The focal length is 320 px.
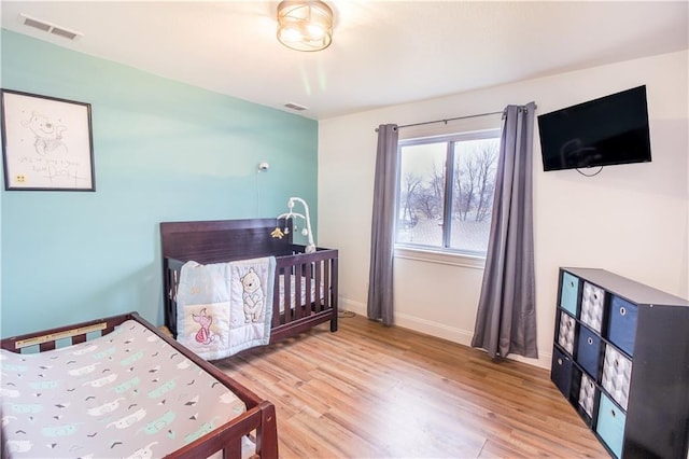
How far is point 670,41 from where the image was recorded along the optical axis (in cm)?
193

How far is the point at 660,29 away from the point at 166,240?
3647mm

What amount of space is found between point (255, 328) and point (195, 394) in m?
1.24

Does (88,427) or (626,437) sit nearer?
(88,427)

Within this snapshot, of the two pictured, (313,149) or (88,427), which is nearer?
(88,427)

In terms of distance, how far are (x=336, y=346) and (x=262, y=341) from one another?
71 centimetres

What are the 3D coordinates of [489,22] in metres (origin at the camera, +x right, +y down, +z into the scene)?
(0.80, -1.14, 1.75)

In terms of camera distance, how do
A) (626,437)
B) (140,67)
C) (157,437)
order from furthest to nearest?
(140,67) → (626,437) → (157,437)

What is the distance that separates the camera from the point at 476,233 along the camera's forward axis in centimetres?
298

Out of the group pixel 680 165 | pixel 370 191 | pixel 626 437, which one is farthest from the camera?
pixel 370 191

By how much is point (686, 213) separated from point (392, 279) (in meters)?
2.25

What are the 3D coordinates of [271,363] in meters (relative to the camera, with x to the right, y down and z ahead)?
(-0.59, 1.10, 2.60)

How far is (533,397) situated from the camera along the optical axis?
86.5 inches

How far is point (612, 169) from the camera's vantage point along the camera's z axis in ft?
7.45

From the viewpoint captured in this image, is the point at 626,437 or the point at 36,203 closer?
the point at 626,437

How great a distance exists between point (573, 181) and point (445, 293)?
4.70ft

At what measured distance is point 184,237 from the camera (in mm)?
2834

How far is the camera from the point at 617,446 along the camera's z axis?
65.0 inches

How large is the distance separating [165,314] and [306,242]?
1767 millimetres

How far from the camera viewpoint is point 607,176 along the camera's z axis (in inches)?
90.3

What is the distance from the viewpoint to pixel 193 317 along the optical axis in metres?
2.26

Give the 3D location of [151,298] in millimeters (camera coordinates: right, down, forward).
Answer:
(-1614, 580, 2650)

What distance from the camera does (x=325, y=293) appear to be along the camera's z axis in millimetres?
3225
